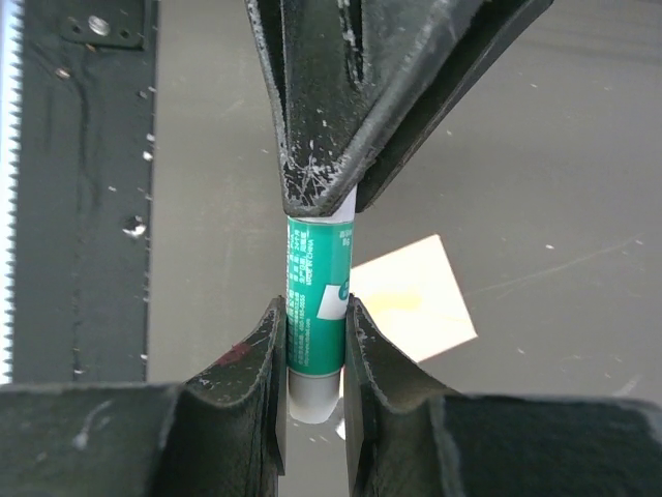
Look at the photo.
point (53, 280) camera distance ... 14.2 in
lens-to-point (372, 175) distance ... 4.5 in
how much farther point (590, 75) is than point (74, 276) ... 2.6 in
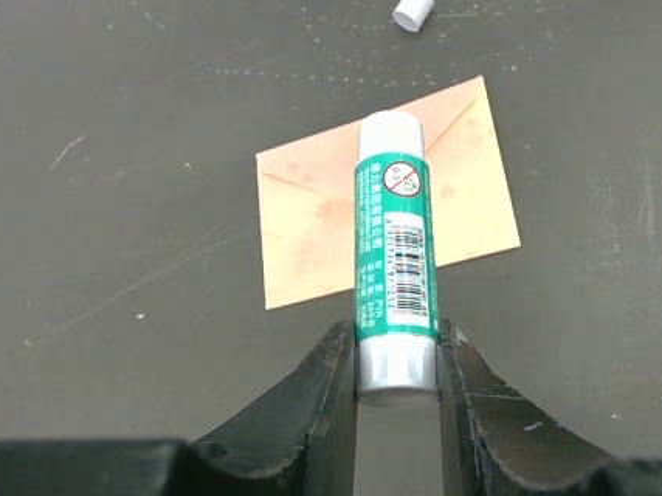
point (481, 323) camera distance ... 12.5 in
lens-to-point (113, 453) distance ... 1.5 in
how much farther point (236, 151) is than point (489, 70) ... 2.8 in
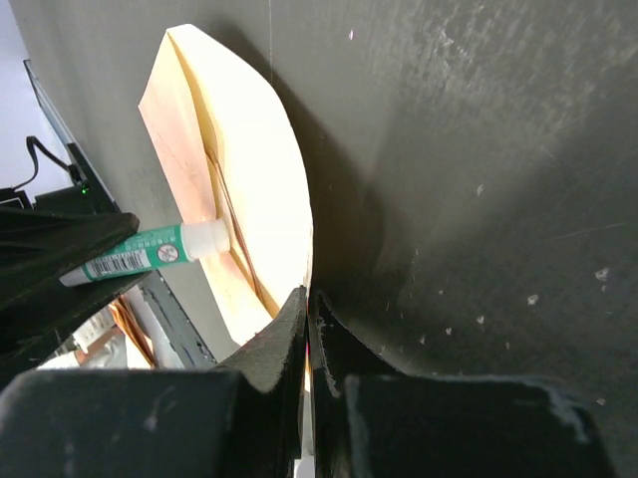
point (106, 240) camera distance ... 6.9 in
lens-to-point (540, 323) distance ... 3.2 in
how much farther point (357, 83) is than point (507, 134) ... 0.9 in
